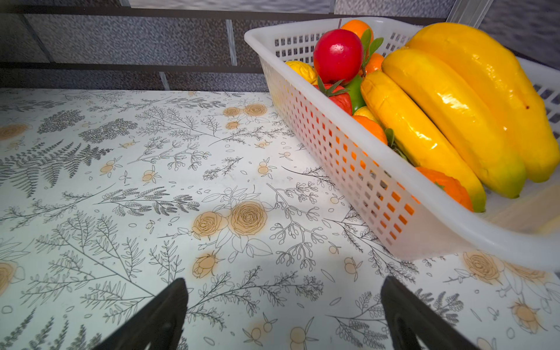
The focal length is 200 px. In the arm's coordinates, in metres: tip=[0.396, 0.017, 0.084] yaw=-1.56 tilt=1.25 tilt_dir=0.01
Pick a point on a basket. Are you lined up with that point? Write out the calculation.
Basket: at (332, 145)
Spot straight below the gripper: (282, 323)
Error right in the image ≈ 0.044 m
Error up in the image ≈ 0.116 m
Image right, in the arm's axes = (cos(yaw), sin(yaw)) = (cos(-1.56), sin(-1.56)) = (0.011, -1.000)
Image up, in the arm's axes = (-sin(yaw), cos(yaw)) = (1.000, 0.011)
Move = error right × image right + error up × image up = 0.044 × (0.011, -1.000) + 0.116 × (1.000, 0.011) = (0.116, -0.043) m
Goal = tip + move = (0.396, 0.017) + (0.116, -0.043) = (0.512, -0.026) m
Distance to move = √(0.116² + (-0.043)²) = 0.124 m
Lined up (within 0.02 m)? 0.124 ≥ 0.02, so no
